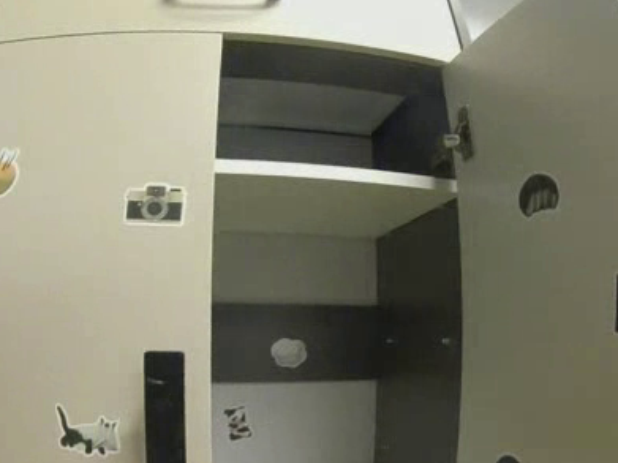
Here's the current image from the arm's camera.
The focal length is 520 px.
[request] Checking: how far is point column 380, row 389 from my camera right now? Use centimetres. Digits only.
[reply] 69.1
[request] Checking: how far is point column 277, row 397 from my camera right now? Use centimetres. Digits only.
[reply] 67.6
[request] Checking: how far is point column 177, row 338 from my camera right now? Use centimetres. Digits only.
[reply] 37.4
